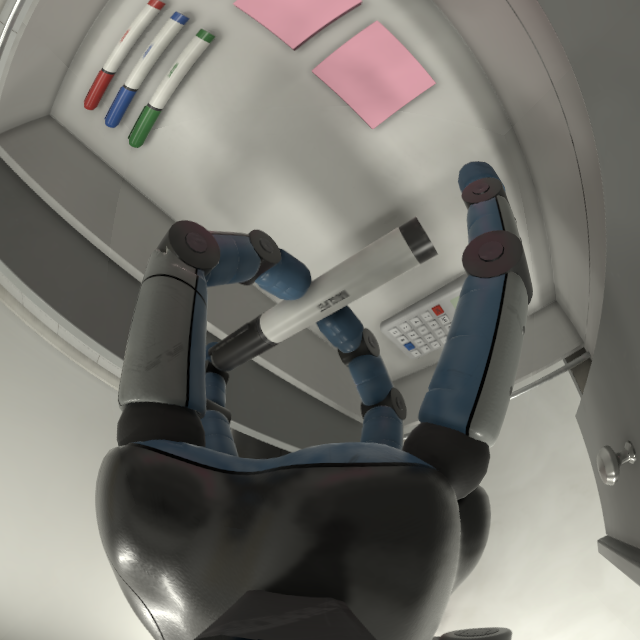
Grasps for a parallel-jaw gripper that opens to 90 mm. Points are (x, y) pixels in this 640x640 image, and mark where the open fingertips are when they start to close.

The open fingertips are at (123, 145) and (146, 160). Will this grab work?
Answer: No

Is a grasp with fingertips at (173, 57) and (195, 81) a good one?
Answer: Yes

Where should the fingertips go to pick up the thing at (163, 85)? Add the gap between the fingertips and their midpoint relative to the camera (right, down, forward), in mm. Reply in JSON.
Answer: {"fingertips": [[157, 82], [182, 98]], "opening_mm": 37, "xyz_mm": [-142, -216, 164]}

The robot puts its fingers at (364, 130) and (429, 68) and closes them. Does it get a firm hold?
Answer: Yes

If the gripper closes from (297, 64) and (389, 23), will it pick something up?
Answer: No

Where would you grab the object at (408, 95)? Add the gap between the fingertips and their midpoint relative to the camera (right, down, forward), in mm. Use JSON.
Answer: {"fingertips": [[337, 40], [407, 110]], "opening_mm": 90, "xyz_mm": [46, -210, 163]}

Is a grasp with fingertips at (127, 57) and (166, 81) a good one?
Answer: No

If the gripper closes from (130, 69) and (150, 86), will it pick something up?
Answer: Yes

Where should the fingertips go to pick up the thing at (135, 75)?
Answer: [[133, 63], [156, 78]]

